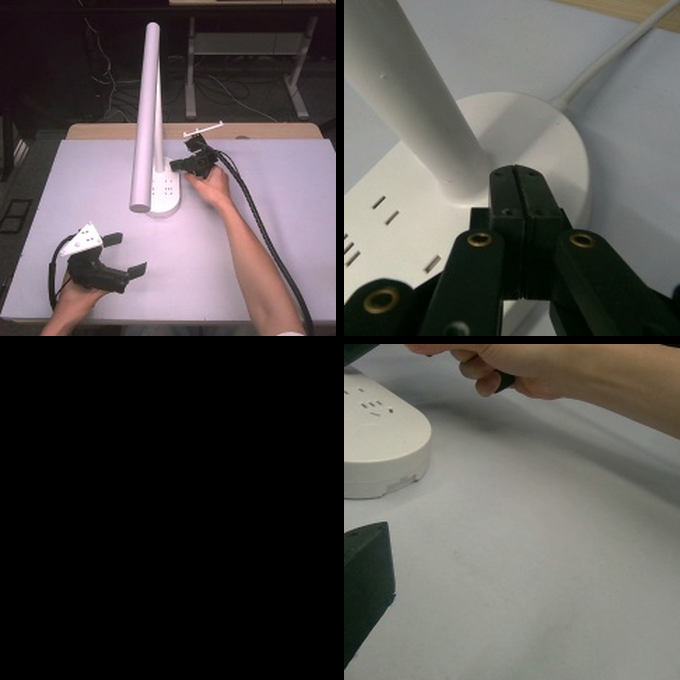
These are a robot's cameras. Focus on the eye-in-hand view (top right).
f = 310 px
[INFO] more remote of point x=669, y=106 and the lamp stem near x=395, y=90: point x=669, y=106
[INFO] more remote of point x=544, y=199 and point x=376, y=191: point x=376, y=191
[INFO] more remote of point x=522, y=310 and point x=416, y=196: point x=416, y=196
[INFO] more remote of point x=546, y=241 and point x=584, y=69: point x=584, y=69
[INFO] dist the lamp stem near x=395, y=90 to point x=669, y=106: 14.0 cm
